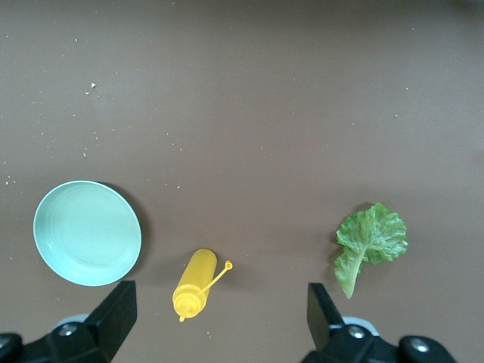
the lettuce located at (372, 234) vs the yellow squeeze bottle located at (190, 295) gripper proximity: The yellow squeeze bottle.
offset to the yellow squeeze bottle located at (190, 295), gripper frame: Left by 60 mm, down by 122 mm, forward by 225 mm.
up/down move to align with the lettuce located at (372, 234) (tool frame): Down by 71 mm.
